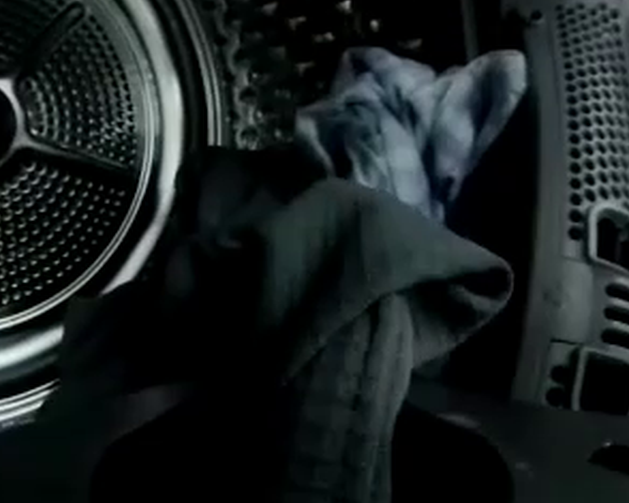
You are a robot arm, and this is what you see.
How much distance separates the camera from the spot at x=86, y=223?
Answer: Approximately 33.1 cm
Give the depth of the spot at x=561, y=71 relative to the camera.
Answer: Approximately 11.6 cm
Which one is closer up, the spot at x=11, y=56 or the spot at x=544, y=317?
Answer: The spot at x=544, y=317
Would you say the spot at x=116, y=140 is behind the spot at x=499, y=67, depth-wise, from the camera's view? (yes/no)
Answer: Yes
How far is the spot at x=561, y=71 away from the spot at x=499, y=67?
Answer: Approximately 3.0 cm
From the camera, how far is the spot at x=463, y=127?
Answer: Approximately 15.5 cm
